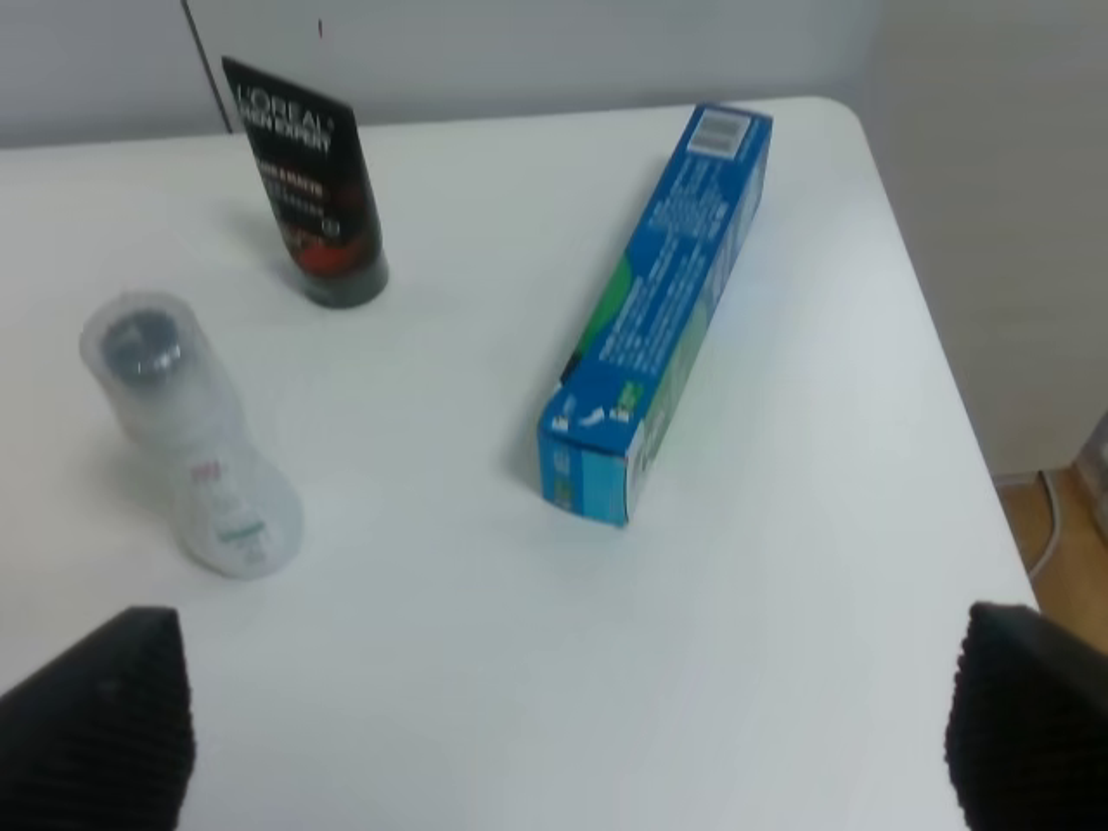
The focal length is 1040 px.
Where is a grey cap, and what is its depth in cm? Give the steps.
Position in the image: (146, 345)
Edge pixels: (118, 297), (188, 434)
Size in the image = sqrt((188 - 118)^2 + (434 - 297)^2) = 154 px
Actual size ≈ 5.2 cm
Depth = focal length * actual size / size in the image = 1040 * 5.2 / 154 = 35.1 cm
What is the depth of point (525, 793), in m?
0.41
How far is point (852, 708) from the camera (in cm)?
42.0
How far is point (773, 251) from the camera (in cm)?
58.3
